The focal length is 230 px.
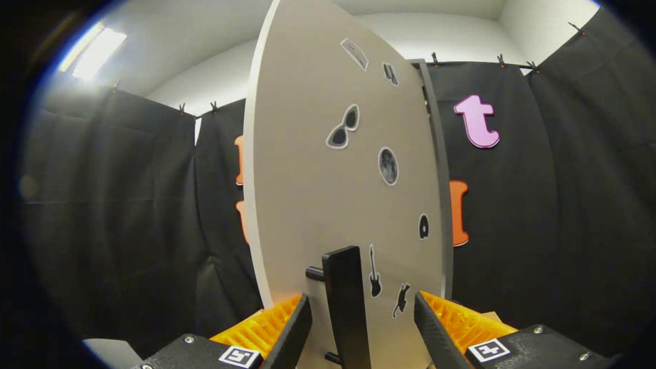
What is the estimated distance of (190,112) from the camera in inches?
57.78

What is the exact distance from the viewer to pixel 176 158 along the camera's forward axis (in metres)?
1.187

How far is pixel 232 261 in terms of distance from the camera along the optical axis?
3.833ft

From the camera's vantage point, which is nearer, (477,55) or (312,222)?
(312,222)

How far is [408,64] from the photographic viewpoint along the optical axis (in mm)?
425

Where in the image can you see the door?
(333, 169)

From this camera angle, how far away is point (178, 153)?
1.206m

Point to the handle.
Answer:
[347, 312]

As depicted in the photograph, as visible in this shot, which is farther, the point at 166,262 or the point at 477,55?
the point at 477,55

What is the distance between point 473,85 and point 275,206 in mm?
1182

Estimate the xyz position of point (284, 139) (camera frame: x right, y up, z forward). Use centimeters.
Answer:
(-3.4, 3.9, 17.3)

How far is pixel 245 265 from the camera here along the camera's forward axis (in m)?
1.150

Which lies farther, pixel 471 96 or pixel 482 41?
pixel 482 41

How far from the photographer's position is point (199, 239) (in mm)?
1145

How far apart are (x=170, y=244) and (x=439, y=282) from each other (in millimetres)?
1245

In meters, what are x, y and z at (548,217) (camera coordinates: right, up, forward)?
(0.984, -0.148, 0.688)

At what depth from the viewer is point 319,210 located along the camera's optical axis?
19.0 centimetres

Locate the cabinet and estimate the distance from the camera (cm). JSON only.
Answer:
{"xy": [434, 148], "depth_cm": 42.4}

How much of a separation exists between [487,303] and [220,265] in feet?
4.579

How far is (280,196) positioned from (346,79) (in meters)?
0.177
